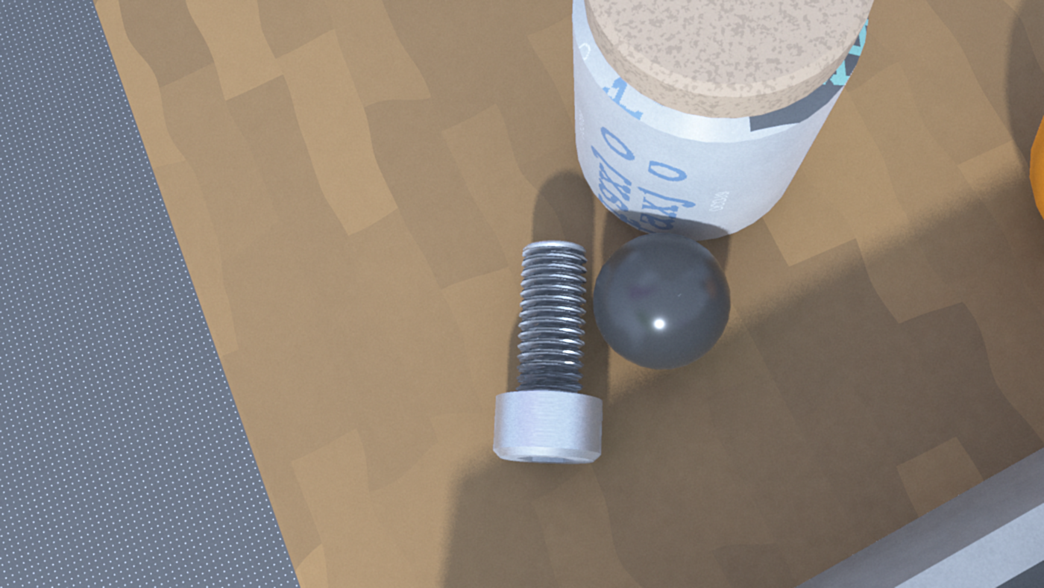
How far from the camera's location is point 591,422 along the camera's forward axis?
270 millimetres

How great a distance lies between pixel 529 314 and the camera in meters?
0.283

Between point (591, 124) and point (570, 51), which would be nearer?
point (591, 124)

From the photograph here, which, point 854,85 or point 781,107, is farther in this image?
point 854,85

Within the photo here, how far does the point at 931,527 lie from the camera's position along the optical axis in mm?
254

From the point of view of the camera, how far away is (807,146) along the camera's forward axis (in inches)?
10.19

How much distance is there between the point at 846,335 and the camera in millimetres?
296

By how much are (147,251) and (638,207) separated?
110.7 cm

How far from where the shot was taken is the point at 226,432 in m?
1.193

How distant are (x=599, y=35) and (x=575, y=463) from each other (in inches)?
4.95

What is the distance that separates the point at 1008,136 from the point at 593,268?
0.139 m

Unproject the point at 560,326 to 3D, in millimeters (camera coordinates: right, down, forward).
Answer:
(11, 9, 278)

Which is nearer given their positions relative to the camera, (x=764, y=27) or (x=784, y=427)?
(x=764, y=27)

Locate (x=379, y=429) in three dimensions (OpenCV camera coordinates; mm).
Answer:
(-44, 42, 298)

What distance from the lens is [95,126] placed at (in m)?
1.310

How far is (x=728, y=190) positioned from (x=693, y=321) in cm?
3.7

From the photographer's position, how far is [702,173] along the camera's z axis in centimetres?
24.6
